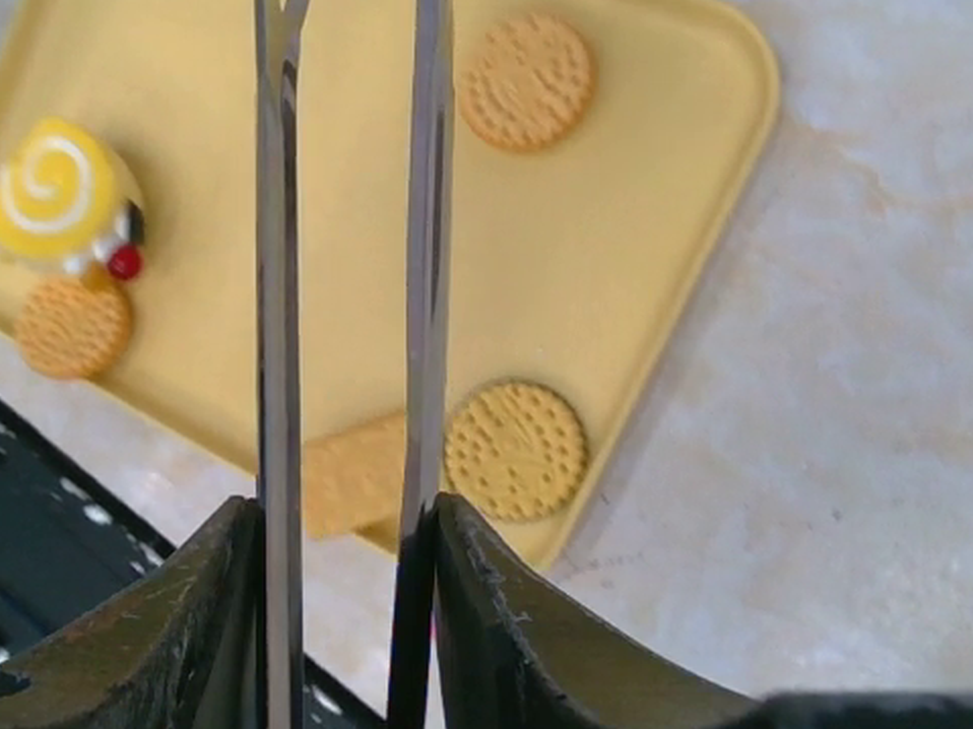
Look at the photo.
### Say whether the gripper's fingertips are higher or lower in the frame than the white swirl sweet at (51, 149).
lower

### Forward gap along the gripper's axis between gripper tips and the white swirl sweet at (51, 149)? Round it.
8 in

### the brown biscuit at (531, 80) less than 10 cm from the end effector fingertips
no

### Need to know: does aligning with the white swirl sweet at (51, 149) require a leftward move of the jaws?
yes

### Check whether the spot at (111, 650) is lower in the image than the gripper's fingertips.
yes

